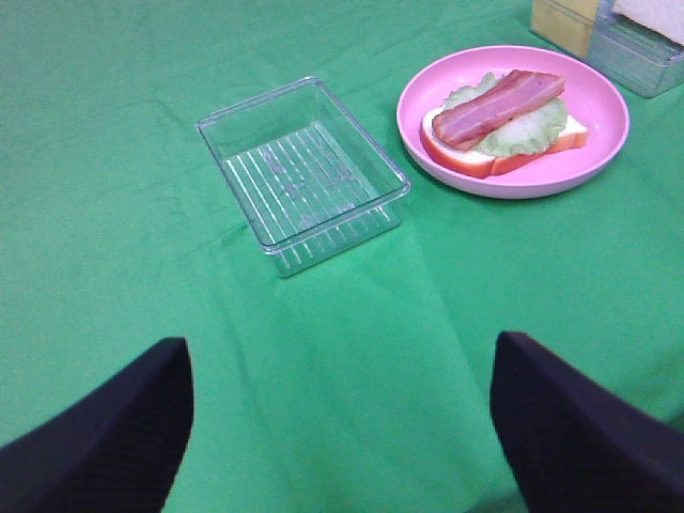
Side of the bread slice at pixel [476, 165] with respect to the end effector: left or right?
right
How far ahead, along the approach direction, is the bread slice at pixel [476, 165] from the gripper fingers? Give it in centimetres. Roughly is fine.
36
